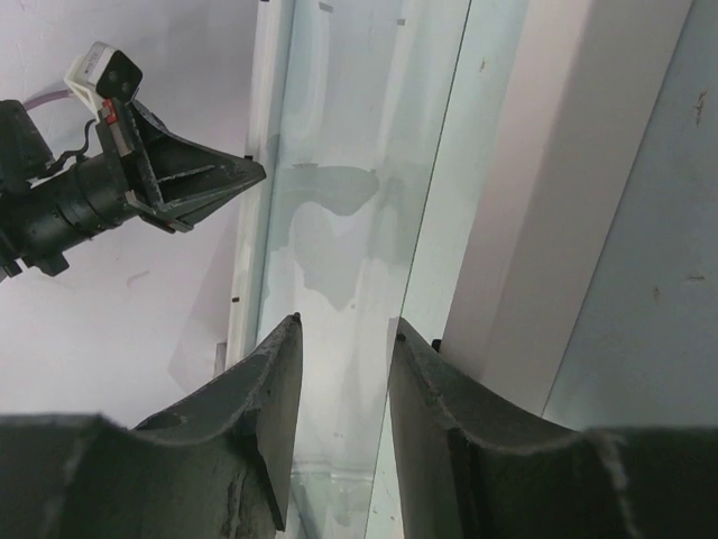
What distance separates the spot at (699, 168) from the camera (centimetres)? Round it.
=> 9
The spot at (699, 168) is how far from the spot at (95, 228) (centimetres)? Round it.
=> 41
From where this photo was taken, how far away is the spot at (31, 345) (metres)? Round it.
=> 0.63
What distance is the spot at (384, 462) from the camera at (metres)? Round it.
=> 0.21
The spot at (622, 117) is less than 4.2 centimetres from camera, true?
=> no
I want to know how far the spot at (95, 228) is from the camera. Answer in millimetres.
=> 387
